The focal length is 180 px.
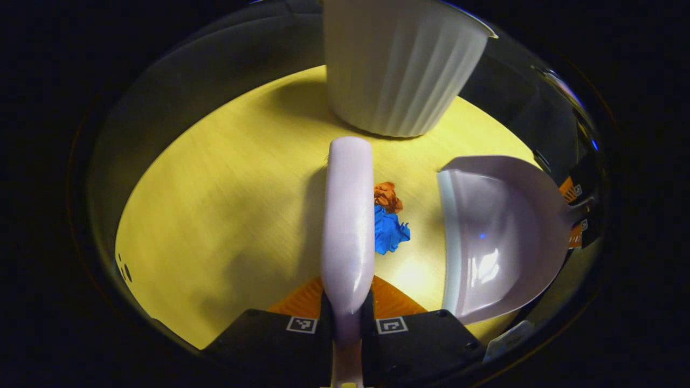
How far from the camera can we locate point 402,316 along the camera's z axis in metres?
0.064

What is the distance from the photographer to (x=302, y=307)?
8.0 centimetres

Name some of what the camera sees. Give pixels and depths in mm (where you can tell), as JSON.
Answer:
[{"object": "dustpan", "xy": [498, 237]}, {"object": "white ribbed garbage bin", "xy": [399, 64]}, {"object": "blue paper scrap", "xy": [389, 230]}, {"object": "yellow desktop", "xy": [215, 215]}, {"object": "small lilac broom", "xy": [348, 221], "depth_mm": 105}]

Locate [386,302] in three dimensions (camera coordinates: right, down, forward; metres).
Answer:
(0.026, 0.073, 0.086)

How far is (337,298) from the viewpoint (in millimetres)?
87

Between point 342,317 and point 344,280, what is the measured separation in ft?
0.103

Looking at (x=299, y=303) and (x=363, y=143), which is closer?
(x=299, y=303)

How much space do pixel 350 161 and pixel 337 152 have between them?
0.045 feet

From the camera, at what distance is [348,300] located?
86 millimetres

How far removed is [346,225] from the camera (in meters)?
0.104

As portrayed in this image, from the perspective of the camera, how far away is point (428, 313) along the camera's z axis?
6.1 cm

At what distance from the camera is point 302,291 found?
0.325ft

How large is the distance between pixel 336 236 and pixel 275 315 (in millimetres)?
64

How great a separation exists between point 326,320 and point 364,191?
9.4 cm

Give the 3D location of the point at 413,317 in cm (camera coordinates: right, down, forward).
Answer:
(3.5, 6.8, 6.1)

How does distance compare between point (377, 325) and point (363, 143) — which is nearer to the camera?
point (377, 325)

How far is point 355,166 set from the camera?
0.123 m

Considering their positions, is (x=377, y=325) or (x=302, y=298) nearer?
(x=377, y=325)
